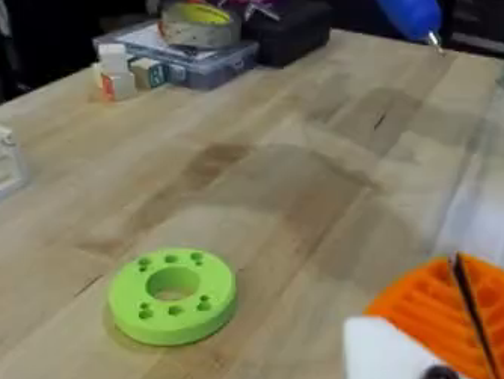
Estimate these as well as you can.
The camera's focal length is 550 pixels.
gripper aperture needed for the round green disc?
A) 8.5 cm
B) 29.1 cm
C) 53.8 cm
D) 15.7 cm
A

